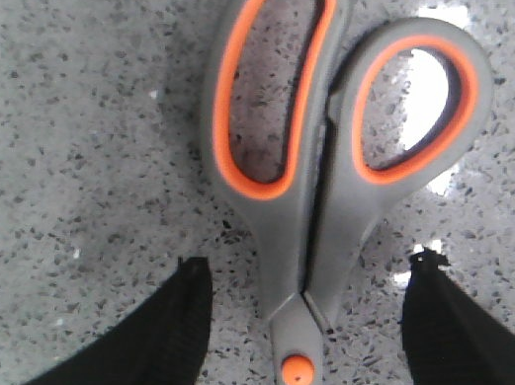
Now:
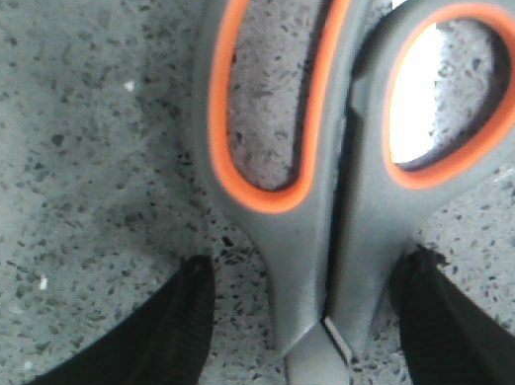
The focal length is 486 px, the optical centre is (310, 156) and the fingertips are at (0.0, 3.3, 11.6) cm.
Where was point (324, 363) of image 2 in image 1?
[303, 330]
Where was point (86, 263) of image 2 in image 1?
[112, 237]
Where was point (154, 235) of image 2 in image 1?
[167, 217]
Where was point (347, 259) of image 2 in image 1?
[322, 240]
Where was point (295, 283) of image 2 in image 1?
[280, 260]
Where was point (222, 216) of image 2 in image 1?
[223, 203]
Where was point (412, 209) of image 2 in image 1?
[378, 202]
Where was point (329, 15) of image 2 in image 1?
[312, 41]
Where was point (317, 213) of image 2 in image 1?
[298, 202]
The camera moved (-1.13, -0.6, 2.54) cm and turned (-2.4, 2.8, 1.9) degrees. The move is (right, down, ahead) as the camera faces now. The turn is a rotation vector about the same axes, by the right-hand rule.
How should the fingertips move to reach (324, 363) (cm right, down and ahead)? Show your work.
In image 1: (303, 330)
Lens distortion: small
Without the rotation = (303, 330) rotated by (2.4, -2.8, -1.9) degrees = (285, 308)
Shift in y = 308 - 363 = -55 px
Pixels from centre = 308 - 156 = 152 px
Depth = (focal length * move down - pixels from centre * move ahead) / shift = (486 * (-0.6) - 152 * 2.54) / (-55) = (-291.6 - 386.08) / (-55) = -677.68 / (-55) = 12.3 cm
Right of the camera = (x - centre x) * depth / focal length = (324 - 310) * 12.3 / 486 = 0.4 cm
Down from the camera = (y - centre y) * depth / focal length = (363 - 156) * 12.3 / 486 = 5.2 cm
From the fingertips = (right, down, depth) - fingertips = (0.4, 5.2, 12.3) - (0.0, 3.3, 11.6) = (0.4, 1.9, 0.7) cm
If I closed now, would that point be between the fingertips? no
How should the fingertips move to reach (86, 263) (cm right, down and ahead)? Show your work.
In image 1: (112, 237)
Lens distortion: small
Without the rotation = (112, 237) rotated by (2.4, -2.8, -1.9) degrees = (88, 225)
Shift in y = 225 - 263 = -38 px
Pixels from centre = 225 - 156 = 69 px
Depth = (focal length * move down - pixels from centre * move ahead) / shift = (486 * (-0.6) - 69 * 2.54) / (-38) = (-291.6 - 175.26) / (-38) = -466.86 / (-38) = 12.3 cm
Right of the camera = (x - centre x) * depth / focal length = (86 - 310) * 12.3 / 486 = -5.7 cm
Down from the camera = (y - centre y) * depth / focal length = (263 - 156) * 12.3 / 486 = 2.7 cm
From the fingertips = (right, down, depth) - fingertips = (-5.7, 2.7, 12.3) - (0.0, 3.3, 11.6) = (-5.7, -0.6, 0.7) cm
If I closed now, would that point be between the fingertips? no
